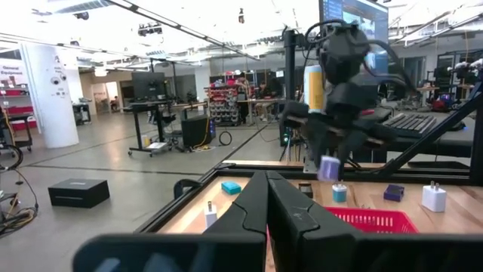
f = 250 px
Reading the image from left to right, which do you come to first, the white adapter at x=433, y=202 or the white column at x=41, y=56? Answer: The white column
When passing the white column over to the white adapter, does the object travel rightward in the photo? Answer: Yes
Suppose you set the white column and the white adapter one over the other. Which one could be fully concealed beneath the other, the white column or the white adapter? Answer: The white adapter
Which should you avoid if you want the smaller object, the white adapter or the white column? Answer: The white column
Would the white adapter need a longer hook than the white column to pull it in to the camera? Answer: No
